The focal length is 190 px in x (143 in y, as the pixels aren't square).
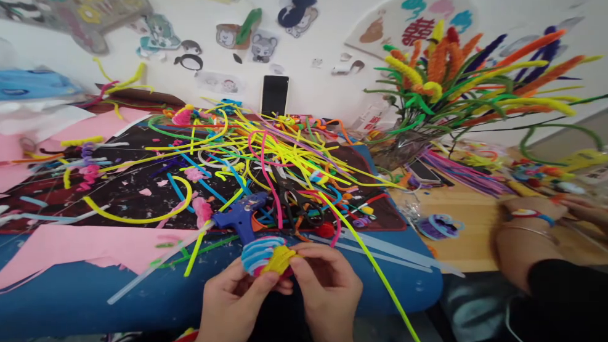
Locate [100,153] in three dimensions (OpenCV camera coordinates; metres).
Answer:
(-0.381, -0.041, 0.290)

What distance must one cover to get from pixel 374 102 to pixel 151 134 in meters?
0.638

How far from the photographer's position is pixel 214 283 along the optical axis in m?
0.192

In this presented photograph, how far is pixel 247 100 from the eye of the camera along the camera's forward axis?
1.791 ft

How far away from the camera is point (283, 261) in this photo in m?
0.206

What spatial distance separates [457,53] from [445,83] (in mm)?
55

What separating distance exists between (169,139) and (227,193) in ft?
0.700

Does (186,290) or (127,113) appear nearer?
(186,290)

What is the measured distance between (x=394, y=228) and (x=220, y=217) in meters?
0.315

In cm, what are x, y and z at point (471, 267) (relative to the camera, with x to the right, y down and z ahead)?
(31.2, 24.6, 47.9)

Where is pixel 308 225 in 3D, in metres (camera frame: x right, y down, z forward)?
(0.003, 0.121, 0.343)

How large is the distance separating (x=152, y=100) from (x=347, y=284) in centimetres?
65.2

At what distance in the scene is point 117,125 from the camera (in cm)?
33.0

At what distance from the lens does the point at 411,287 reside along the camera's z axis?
14.04 inches

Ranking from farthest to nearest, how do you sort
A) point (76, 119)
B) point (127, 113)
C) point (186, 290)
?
point (127, 113), point (76, 119), point (186, 290)

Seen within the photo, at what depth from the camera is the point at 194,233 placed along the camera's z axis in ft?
0.823

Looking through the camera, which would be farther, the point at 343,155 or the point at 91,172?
the point at 343,155

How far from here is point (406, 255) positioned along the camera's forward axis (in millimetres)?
369

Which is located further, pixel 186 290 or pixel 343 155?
pixel 343 155

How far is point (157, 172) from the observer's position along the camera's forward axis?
1.000 ft

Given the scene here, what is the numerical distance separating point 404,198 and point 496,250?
0.202m

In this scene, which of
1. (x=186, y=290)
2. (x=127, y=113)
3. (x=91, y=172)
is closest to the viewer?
(x=186, y=290)

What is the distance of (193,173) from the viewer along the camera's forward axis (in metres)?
0.322
